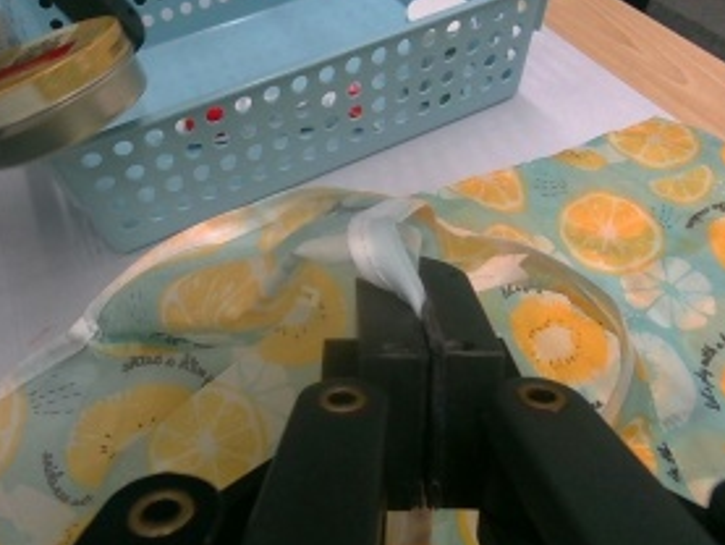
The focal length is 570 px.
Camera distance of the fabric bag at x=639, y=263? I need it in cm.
28.3 cm
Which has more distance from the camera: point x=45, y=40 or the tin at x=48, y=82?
Point x=45, y=40
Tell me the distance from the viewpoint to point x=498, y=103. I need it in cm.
36.6 cm
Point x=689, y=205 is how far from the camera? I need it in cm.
29.9 cm
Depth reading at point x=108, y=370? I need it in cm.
19.5 cm
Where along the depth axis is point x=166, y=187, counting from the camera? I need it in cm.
28.5 cm
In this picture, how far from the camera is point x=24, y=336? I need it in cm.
28.5 cm
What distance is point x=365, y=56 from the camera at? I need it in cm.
28.2 cm
